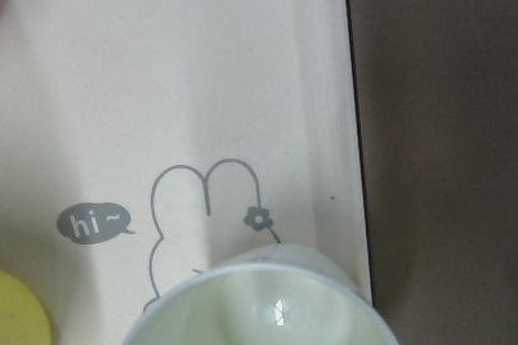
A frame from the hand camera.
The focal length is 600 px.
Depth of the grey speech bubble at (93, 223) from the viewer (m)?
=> Roughly 0.229m from the viewpoint.
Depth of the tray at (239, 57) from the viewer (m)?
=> Roughly 0.220m from the viewpoint.
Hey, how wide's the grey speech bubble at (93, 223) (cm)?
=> Close to 1.6cm.
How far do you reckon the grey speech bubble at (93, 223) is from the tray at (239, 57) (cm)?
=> My estimate is 8.4cm.
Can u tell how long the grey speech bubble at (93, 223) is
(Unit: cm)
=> Roughly 2.9cm at its longest.
